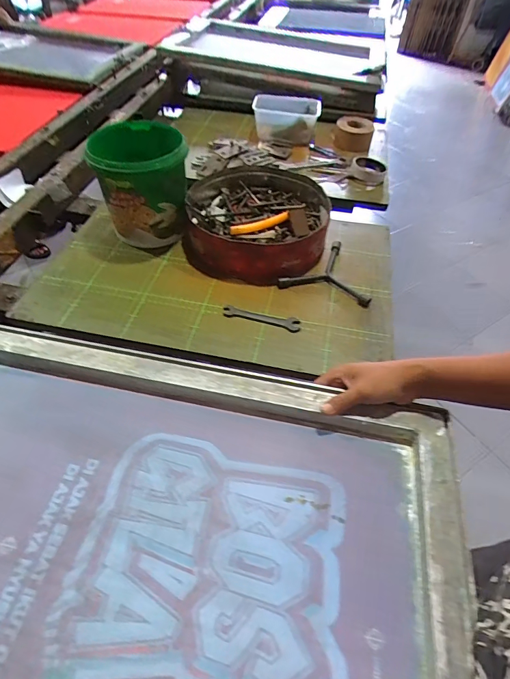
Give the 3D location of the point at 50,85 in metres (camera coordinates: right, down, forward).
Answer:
(-0.621, -0.772, 1.162)

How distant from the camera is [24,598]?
36.4 centimetres

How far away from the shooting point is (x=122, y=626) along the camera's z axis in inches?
13.87

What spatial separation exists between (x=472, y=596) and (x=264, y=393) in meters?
0.286

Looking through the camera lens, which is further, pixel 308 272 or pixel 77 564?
pixel 308 272

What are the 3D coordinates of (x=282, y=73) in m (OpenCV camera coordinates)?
(0.075, -0.723, 1.040)

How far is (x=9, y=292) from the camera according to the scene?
2.138 ft

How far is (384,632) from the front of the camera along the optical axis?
1.167 feet

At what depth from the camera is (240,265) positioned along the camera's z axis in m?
0.646

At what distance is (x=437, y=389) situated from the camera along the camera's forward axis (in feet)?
1.476

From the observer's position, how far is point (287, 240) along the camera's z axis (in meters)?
0.721

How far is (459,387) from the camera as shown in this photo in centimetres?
44.0

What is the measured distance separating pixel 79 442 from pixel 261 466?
22.0 centimetres

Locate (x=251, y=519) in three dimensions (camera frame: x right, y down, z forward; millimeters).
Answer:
(-4, 195, 415)

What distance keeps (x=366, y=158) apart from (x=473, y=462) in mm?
1180

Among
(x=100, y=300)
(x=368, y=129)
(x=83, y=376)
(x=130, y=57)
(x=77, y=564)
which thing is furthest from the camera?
(x=130, y=57)

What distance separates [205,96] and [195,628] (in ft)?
4.236

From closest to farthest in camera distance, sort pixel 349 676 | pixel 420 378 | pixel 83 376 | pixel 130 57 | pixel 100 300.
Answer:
pixel 349 676, pixel 420 378, pixel 83 376, pixel 100 300, pixel 130 57

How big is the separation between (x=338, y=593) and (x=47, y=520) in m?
0.309

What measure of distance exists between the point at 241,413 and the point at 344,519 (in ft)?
0.562

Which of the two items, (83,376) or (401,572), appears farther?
(83,376)

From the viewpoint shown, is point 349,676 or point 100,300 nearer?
point 349,676

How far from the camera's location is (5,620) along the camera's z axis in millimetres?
353
